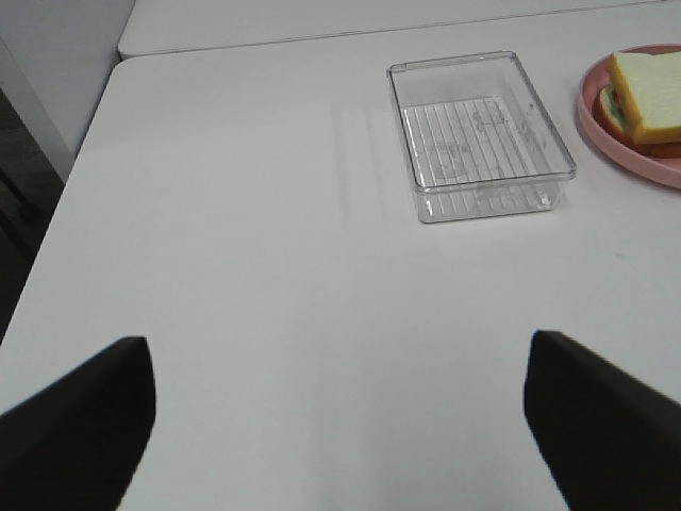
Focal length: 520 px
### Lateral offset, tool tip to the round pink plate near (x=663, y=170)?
Just about 28.7cm to the right.

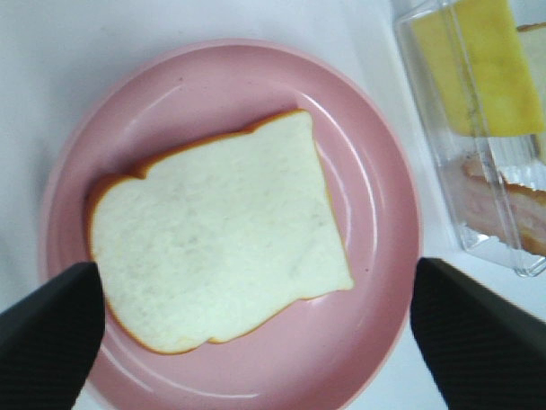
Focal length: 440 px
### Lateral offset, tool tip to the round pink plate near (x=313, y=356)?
Just about 3.6cm to the right.

